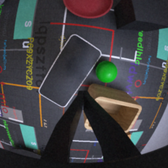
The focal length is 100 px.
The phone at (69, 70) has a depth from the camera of 0.19 metres.
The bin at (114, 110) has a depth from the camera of 0.23 metres.
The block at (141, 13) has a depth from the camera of 0.11 metres.
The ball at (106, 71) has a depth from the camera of 0.17 metres.
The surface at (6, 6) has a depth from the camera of 0.14 metres.
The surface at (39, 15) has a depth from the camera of 0.16 metres.
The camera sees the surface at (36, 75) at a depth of 0.20 metres.
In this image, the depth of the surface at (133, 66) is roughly 0.21 metres.
